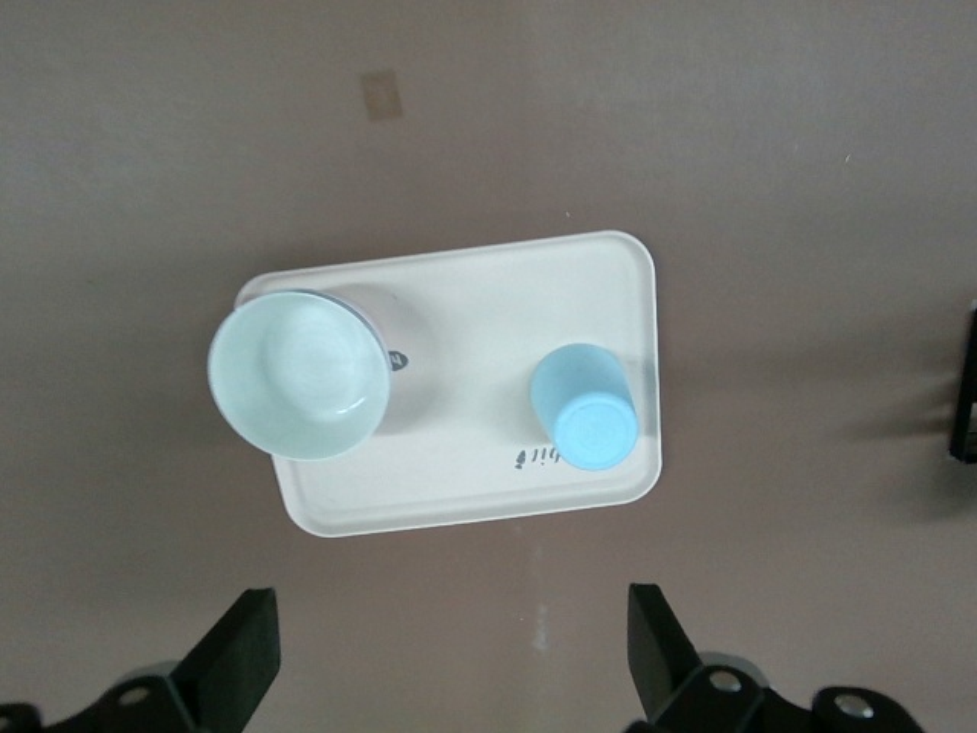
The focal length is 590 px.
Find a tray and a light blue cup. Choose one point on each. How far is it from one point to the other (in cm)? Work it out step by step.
Tray: at (460, 451), depth ≈ 47.5 cm
Light blue cup: at (577, 385), depth ≈ 37.9 cm
Gap in the image plane ≈ 9.7 cm
Depth gap = 47.5 - 37.9 = 9.6 cm
Distance = √(gap in the image plane² + depth gap²) = √(9.7² + 9.6²) = 13.6 cm
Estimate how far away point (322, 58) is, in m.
0.384
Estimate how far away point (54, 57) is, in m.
0.380
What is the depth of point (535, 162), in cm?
40.8
